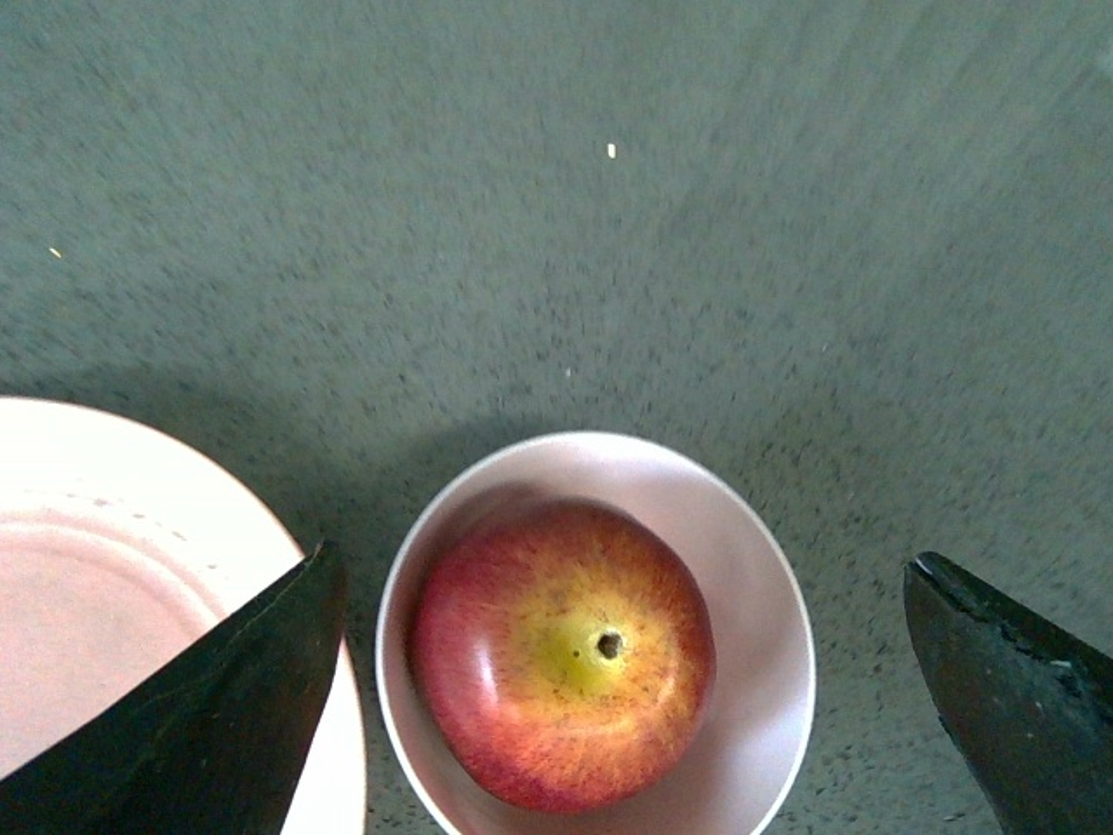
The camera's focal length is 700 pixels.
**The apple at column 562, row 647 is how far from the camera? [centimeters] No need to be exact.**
Close to 15 cm.

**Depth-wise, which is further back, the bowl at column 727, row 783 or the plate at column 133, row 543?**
The plate, I'd say.

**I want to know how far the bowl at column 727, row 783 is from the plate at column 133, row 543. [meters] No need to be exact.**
Estimated: 0.19 m.

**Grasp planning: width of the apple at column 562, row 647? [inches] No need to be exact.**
Something like 3 in.

